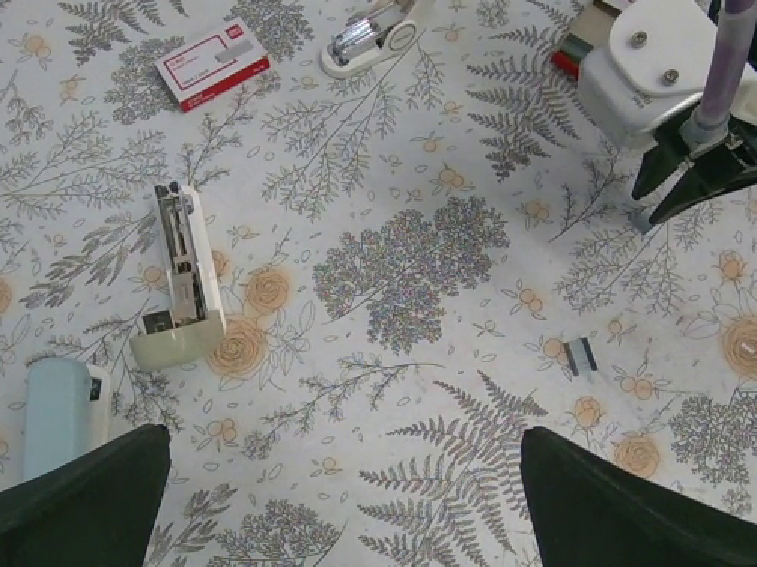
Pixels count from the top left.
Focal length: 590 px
The estimated distance from the white stapler at (380, 32) to the red-edged staple box at (223, 56) is 4.2 inches.
The range from the camera to the pale blue stapler at (69, 393) is 12.3 inches.
The red-edged staple box is approximately 1.7 inches in width.
Based on the photo, the length of the red-edged staple box is estimated at 2.6 inches.
By my estimate, the white stapler at (380, 32) is 15.4 inches from the camera.
